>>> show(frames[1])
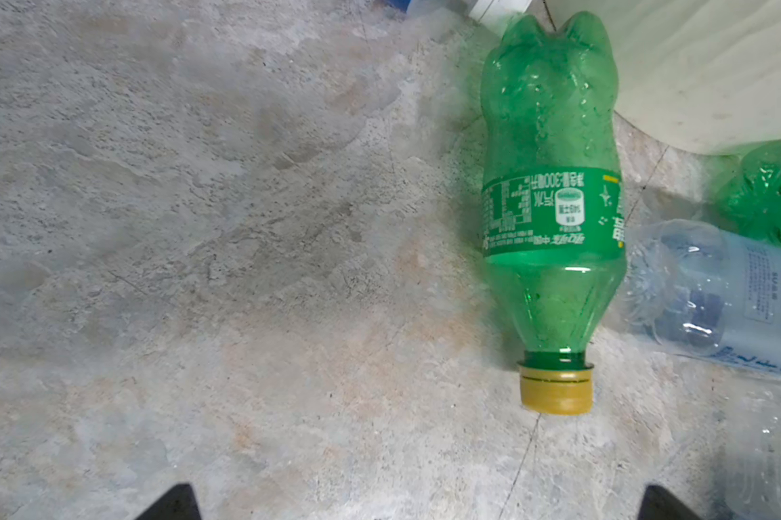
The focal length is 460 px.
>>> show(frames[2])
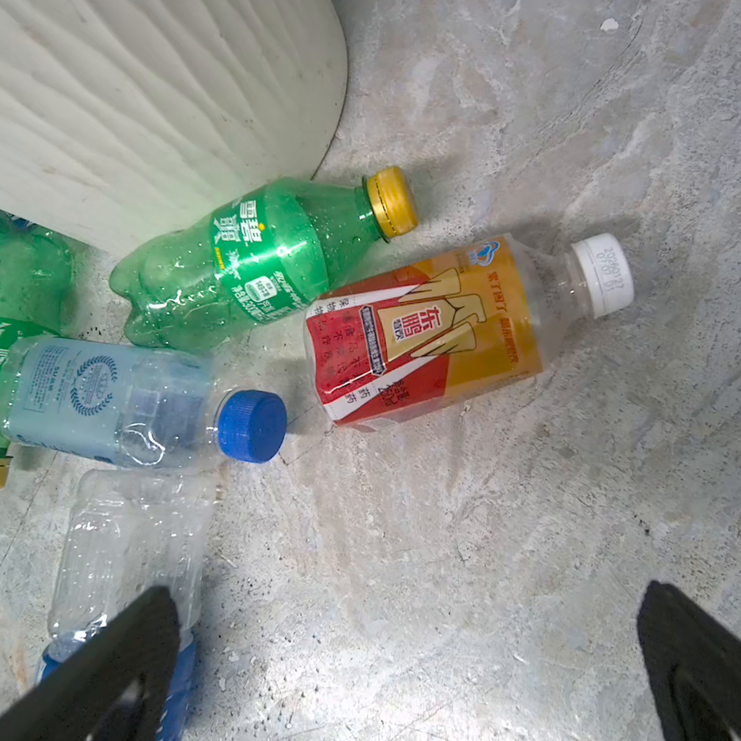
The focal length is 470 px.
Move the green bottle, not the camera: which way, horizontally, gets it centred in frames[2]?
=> Right.
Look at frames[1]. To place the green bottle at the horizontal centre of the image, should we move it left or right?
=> Left.
